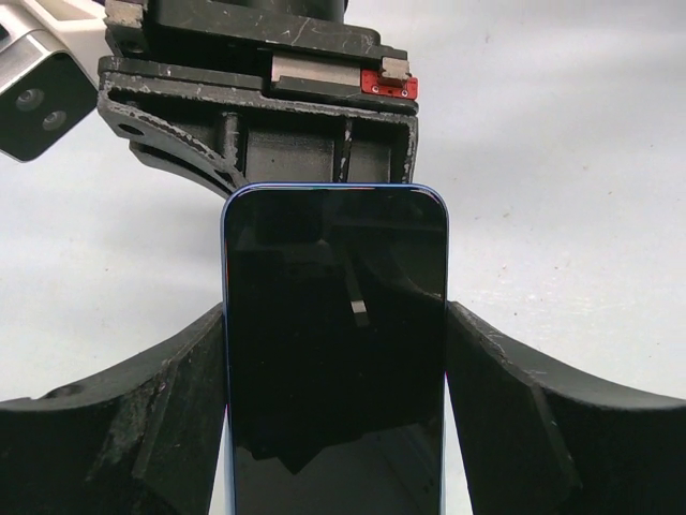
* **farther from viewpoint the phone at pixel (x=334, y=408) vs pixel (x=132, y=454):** phone at pixel (x=334, y=408)
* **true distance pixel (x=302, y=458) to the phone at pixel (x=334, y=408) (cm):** 2
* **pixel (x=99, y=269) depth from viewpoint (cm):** 37
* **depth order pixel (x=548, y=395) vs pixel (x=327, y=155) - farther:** pixel (x=327, y=155)
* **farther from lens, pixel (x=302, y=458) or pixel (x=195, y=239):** pixel (x=195, y=239)
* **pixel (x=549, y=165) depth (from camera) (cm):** 30
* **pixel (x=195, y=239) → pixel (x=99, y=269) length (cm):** 10
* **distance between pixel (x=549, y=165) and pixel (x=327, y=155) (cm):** 23
